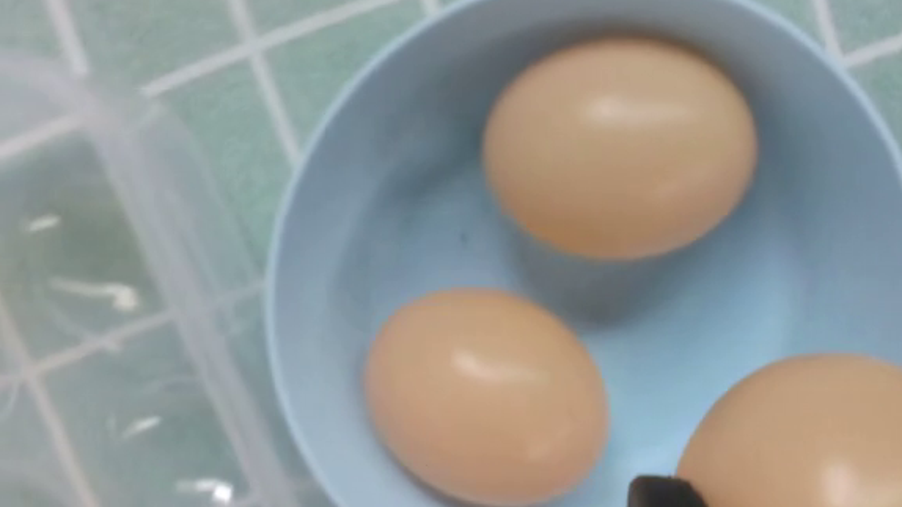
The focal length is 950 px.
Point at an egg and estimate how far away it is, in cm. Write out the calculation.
Pixel: (486, 394)
Edges: (366, 397), (605, 397)
Span in pixels = 605 - 366 = 239 px
Actual span ~ 4.8 cm
Distance from the camera = focal length * actual span / span in pixels = 950 * 4.8 / 239 = 19.1 cm
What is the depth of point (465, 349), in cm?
18.6
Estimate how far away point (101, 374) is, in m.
0.22
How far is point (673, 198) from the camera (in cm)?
17.5
